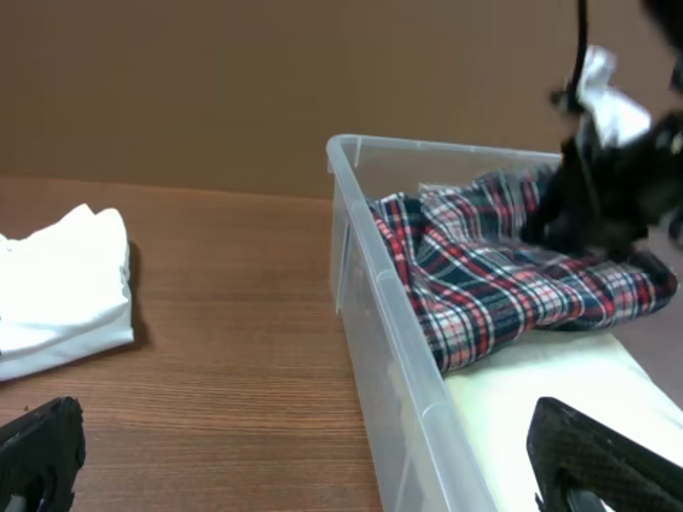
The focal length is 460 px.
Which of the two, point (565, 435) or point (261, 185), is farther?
point (261, 185)

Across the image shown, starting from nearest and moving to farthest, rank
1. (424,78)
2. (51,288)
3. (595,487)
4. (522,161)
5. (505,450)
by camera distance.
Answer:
(595,487), (505,450), (51,288), (522,161), (424,78)

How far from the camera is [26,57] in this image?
1.539ft

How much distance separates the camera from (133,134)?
0.529 metres

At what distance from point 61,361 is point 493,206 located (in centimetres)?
34.6

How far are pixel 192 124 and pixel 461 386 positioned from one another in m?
0.421

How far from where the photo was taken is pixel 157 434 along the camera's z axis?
0.271 metres

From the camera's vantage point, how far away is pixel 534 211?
1.288 feet

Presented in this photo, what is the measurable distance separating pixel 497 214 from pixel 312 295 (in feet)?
0.568

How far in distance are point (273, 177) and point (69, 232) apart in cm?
26.1

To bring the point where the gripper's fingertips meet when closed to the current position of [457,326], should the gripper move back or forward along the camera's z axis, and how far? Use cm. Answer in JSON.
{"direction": "forward", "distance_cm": 18.6}

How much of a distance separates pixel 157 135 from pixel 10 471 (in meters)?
0.523

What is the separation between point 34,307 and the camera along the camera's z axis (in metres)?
0.293

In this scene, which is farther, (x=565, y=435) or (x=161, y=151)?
(x=161, y=151)

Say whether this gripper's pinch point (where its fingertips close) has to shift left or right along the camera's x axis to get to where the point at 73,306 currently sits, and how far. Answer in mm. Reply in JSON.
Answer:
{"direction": "left", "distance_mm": 174}

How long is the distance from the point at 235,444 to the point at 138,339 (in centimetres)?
12.0

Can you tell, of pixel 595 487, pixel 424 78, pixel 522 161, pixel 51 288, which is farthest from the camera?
pixel 424 78

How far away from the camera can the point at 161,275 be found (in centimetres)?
41.1

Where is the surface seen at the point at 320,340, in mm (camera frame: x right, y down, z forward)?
(-17, 67, 368)

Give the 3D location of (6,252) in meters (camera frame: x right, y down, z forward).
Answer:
(-0.263, -0.003, 0.342)

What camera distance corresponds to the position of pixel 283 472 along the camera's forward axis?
26.3 centimetres

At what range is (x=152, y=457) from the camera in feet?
0.847

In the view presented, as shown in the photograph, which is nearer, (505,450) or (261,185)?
(505,450)

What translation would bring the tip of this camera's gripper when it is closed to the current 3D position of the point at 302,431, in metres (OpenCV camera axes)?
(-0.018, 0.077, 0.196)

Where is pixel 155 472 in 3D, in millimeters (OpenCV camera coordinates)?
(-104, 121, 250)

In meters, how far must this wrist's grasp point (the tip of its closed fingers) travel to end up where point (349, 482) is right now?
0.196

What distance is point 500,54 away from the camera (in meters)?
0.536
